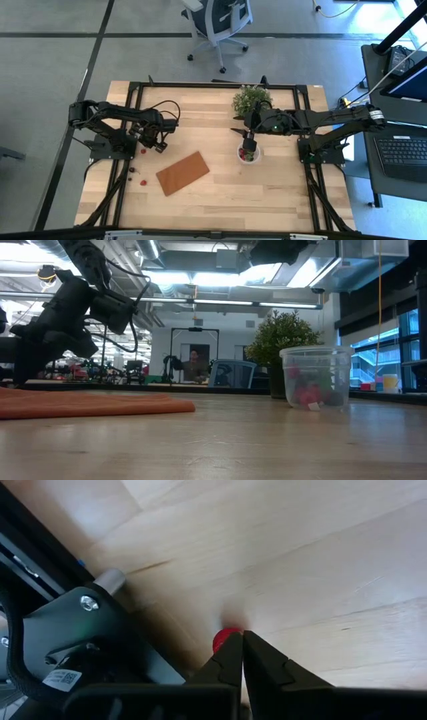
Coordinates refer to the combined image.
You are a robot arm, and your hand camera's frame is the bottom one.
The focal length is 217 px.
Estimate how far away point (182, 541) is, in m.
0.108
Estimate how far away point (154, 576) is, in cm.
12.6
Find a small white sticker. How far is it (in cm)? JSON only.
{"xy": [61, 679], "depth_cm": 12.2}
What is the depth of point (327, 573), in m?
0.105
